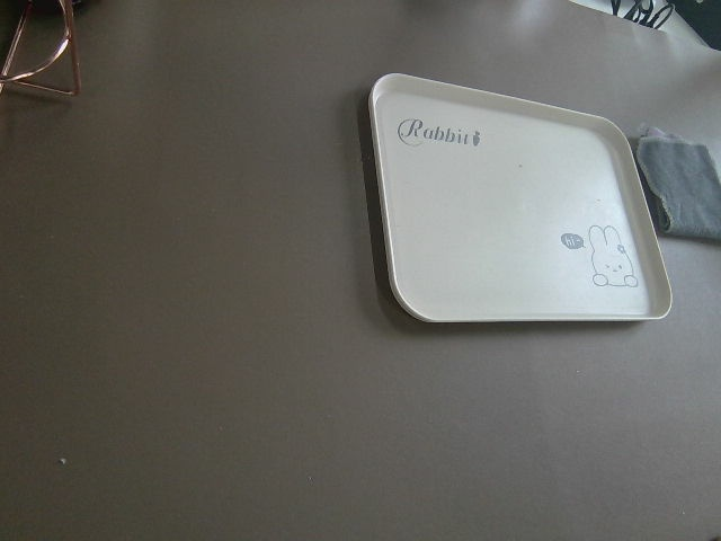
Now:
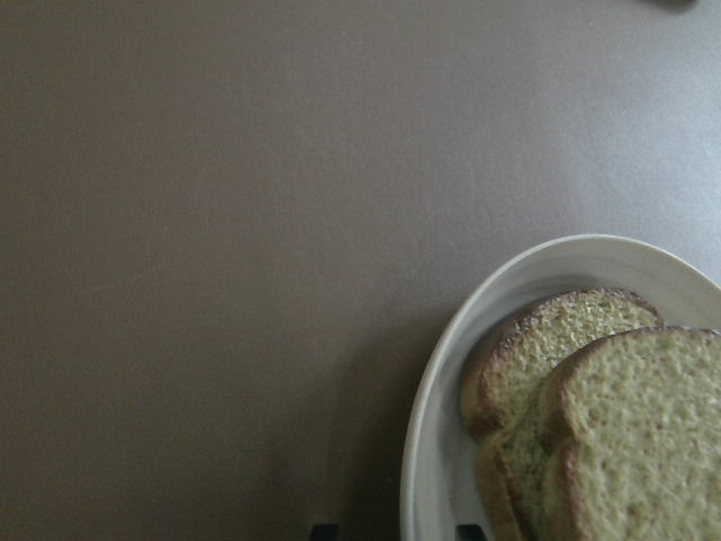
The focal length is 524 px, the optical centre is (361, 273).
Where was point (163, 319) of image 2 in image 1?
out of view
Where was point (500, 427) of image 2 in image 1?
out of view
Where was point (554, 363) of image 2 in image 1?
out of view
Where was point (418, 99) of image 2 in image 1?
[476, 479]
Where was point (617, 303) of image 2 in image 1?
out of view
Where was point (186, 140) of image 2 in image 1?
out of view
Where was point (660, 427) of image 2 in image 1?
out of view
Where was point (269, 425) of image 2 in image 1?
out of view
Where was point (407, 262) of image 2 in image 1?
out of view
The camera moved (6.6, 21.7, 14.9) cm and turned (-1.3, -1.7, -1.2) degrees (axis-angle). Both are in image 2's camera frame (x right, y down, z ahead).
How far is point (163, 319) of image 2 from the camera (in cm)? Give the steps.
Same point in image 1: out of view, so can't triangulate
Estimated depth ≈ 16.2 cm
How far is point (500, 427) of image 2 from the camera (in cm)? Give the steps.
Same point in image 1: out of view, so can't triangulate
Estimated depth ≈ 17.2 cm
